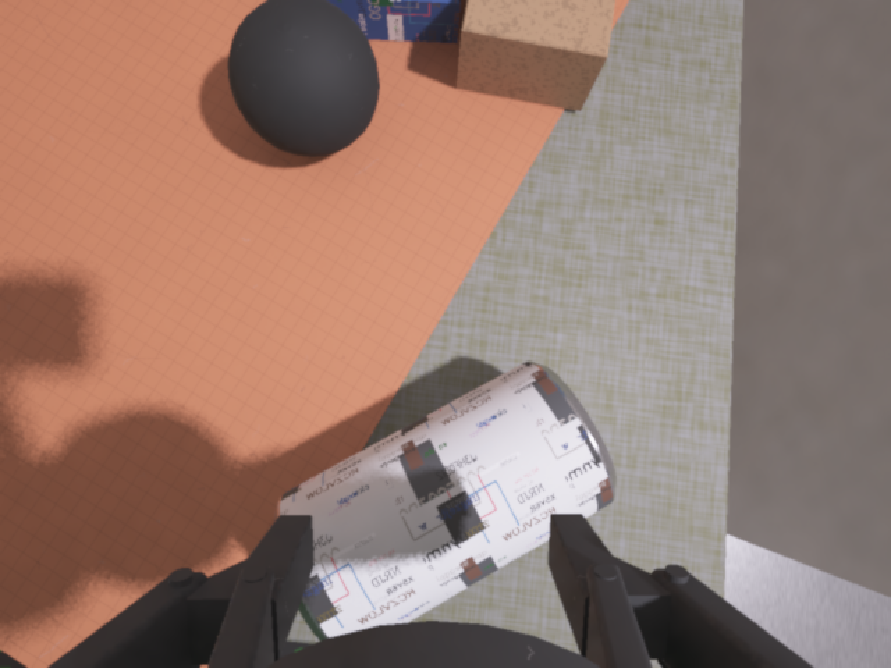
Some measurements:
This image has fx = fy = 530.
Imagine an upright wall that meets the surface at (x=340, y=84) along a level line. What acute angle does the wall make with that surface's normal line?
roughly 50°
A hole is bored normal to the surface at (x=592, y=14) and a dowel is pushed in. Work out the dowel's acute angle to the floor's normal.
roughly 0°
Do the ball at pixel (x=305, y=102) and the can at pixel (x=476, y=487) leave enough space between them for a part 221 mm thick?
nope
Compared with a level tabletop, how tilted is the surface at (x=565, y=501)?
roughly 33°
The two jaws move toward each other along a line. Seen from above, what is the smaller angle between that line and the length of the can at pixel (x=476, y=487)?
roughly 28°
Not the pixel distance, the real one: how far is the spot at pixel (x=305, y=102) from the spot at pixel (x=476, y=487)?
roughly 167 mm
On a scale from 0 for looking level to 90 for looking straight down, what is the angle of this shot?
roughly 81°
